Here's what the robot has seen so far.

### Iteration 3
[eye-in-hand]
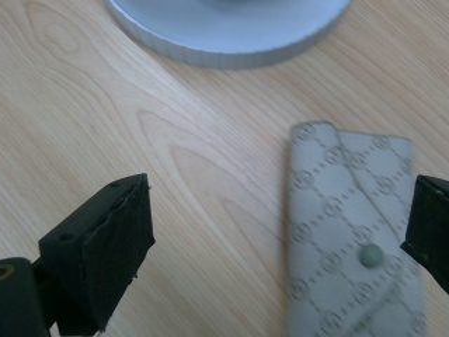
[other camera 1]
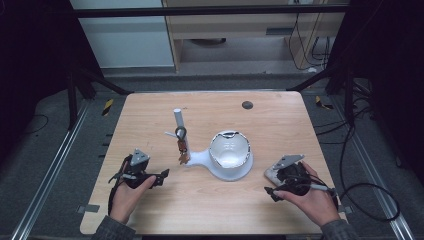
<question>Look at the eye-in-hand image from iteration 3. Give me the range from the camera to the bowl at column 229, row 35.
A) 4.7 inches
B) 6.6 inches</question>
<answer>B</answer>

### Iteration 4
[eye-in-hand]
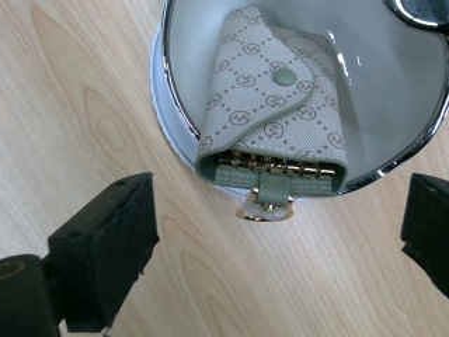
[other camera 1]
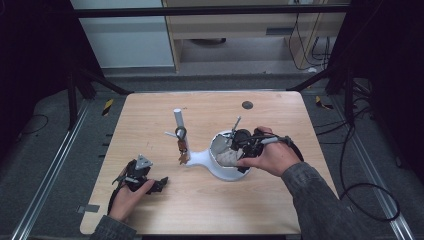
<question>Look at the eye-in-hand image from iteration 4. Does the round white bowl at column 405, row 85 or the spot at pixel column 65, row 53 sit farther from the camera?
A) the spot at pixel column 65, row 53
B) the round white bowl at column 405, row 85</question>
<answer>A</answer>
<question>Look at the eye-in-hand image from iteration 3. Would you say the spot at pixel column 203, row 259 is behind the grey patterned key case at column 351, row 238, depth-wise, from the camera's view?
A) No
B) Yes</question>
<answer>B</answer>
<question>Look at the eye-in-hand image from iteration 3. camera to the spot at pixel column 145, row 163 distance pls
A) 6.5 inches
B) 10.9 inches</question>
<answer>A</answer>
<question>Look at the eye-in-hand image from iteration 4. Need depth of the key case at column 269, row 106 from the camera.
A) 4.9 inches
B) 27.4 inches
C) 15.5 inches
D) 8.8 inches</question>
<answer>A</answer>
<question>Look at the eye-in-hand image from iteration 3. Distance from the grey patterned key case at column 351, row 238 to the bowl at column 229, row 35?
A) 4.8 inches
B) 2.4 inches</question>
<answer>A</answer>
